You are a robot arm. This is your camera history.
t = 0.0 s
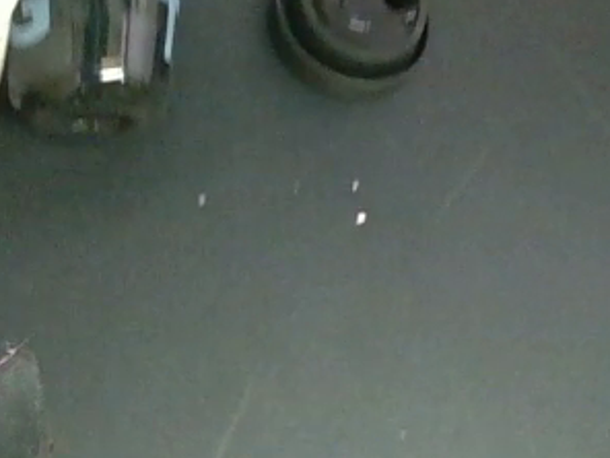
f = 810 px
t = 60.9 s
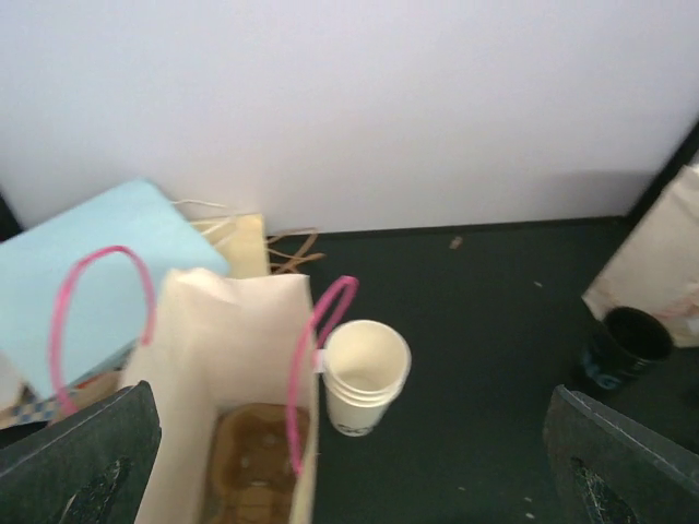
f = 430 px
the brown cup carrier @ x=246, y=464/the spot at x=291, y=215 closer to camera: brown cup carrier @ x=246, y=464
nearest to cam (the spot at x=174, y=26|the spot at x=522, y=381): spot at x=174, y=26
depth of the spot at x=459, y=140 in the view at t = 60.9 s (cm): 71
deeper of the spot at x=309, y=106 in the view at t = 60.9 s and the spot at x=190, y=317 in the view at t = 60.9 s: spot at x=309, y=106 in the view at t = 60.9 s
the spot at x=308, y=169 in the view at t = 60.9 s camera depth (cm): 70
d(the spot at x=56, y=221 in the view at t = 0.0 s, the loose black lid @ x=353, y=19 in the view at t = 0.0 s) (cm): 17
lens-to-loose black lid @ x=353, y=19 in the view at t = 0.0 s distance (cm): 41
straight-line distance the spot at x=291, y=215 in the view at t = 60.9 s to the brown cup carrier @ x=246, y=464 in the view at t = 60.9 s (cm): 42
